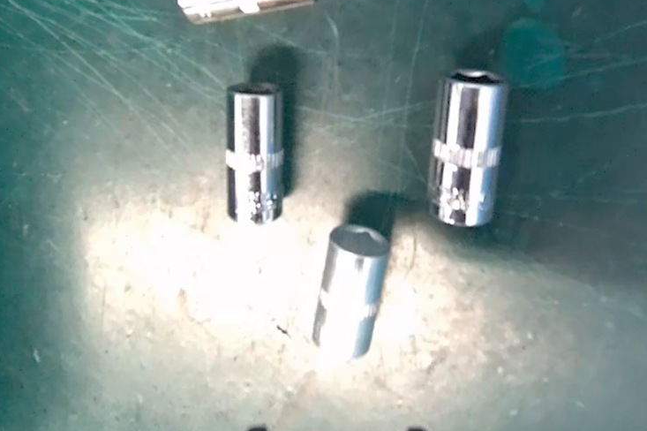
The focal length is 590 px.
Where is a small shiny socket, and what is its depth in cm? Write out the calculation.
Pixel: (473, 91)
Endpoints: (431, 144), (501, 151)
Size in the image = √((501 − 431)² + (151 − 144)²) = 70 px
Real size ≈ 1.2 cm
Distance = focal length × real size ÷ size in the image = 590 × 1.2 ÷ 70 = 10.1 cm
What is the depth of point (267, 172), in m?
0.121
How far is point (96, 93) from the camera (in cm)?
13.5
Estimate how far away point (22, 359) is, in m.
0.159
